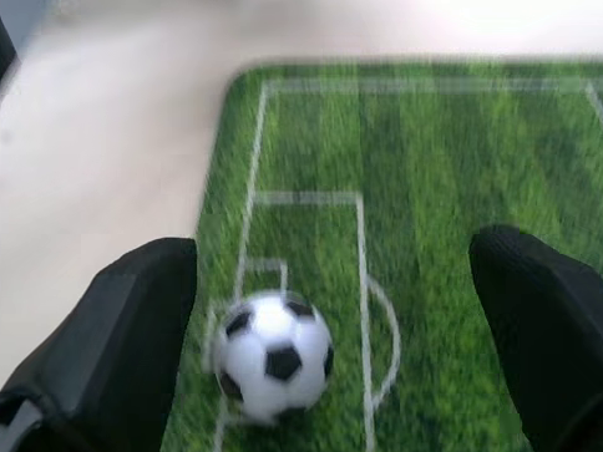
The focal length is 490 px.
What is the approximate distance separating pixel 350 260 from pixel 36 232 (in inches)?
3.40

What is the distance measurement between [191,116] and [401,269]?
0.282 feet

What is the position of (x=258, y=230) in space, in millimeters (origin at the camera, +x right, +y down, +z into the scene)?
(-11, 1, 134)

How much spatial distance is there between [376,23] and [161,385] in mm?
164

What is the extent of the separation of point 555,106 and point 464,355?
97mm

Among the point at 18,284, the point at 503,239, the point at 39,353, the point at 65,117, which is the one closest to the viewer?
the point at 39,353

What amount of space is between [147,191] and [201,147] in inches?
0.86

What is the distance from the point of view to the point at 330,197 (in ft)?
0.461

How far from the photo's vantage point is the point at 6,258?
0.430ft

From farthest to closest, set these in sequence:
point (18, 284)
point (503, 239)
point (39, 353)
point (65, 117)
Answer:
point (65, 117) → point (18, 284) → point (503, 239) → point (39, 353)

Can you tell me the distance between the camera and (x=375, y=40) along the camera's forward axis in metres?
0.184

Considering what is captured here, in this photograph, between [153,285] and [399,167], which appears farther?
[399,167]

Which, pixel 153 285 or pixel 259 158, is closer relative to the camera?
pixel 153 285

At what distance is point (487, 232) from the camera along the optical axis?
0.092 metres

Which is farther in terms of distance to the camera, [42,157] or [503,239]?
[42,157]

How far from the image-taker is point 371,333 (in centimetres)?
11.5

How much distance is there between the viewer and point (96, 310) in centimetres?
6.9

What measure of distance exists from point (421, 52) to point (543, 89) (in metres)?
0.045

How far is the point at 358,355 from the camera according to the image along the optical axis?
4.40 inches

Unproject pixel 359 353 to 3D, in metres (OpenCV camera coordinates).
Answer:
(0.013, 0.029, 0.112)

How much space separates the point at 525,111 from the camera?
0.158 meters

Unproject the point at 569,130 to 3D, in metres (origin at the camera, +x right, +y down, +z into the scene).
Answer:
(0.085, -0.031, 0.152)

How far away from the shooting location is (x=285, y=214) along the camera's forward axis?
13.7 centimetres
